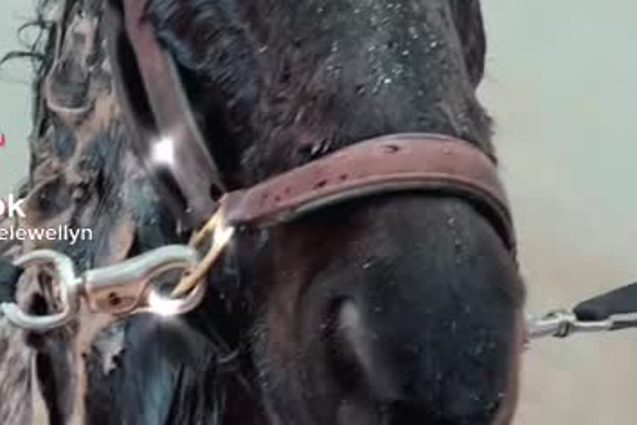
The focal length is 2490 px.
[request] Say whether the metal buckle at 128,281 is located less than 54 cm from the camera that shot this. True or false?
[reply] false
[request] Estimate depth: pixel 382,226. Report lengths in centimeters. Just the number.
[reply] 111.5
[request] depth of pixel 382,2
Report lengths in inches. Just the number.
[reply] 45.4
